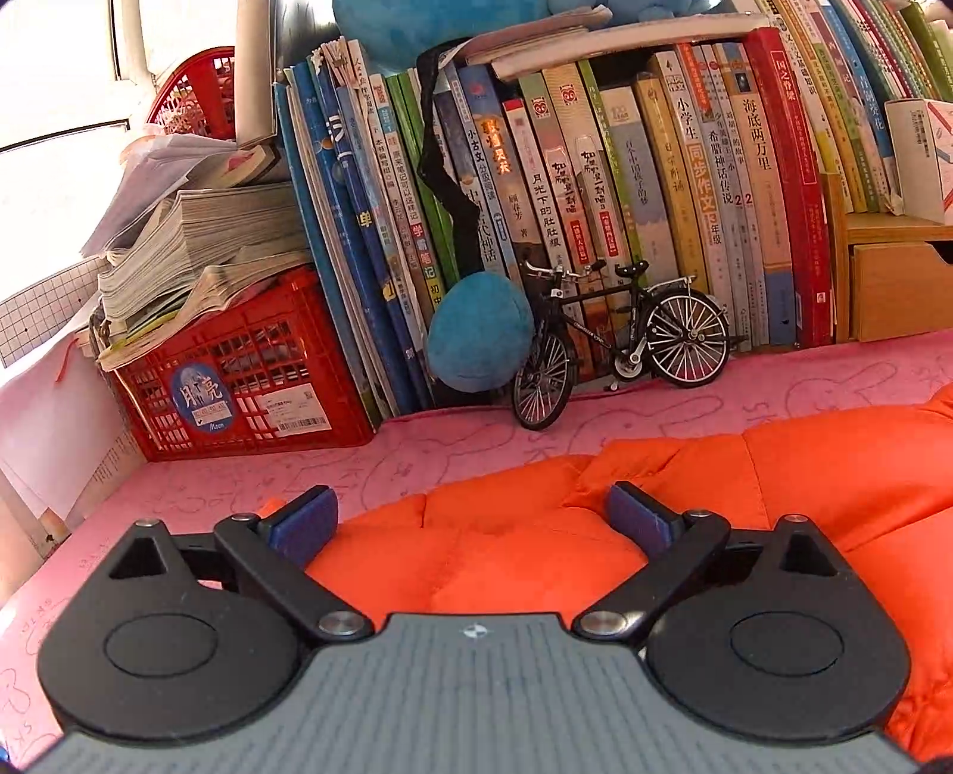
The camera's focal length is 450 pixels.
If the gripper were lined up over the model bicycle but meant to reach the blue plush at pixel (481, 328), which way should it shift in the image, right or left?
left
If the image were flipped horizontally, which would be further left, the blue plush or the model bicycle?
the model bicycle
